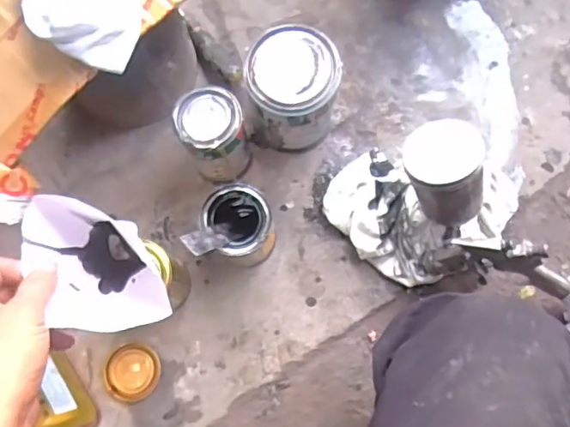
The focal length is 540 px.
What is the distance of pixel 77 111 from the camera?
68.6 cm

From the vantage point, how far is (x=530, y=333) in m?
0.440

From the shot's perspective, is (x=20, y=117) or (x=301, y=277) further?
(x=301, y=277)

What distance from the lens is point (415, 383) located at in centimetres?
43.3

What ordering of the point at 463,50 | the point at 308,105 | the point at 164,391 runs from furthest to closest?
the point at 463,50 → the point at 164,391 → the point at 308,105

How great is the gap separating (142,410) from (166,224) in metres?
0.219

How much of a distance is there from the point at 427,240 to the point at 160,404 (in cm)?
36.9

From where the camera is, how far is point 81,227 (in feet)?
1.482

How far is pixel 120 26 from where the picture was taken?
1.577 ft

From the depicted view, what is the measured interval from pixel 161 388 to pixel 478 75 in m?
0.562

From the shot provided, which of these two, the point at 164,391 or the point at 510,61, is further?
the point at 510,61

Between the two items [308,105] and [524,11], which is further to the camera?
[524,11]

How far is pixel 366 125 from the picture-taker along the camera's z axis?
2.278 ft

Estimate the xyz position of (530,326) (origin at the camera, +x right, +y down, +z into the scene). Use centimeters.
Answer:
(20.5, 9.4, 44.6)

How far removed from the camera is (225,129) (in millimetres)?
561

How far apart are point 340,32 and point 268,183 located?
0.233 metres

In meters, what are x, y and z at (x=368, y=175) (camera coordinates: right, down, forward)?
(0.103, -0.047, 0.660)

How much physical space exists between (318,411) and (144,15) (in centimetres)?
47.1

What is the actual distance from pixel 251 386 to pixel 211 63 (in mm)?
402

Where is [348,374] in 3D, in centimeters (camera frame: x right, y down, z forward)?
(7.5, 19.3, 64.1)

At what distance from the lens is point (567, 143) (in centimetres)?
68.6

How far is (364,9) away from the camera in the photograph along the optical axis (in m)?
0.741

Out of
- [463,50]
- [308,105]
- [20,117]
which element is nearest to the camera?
[20,117]
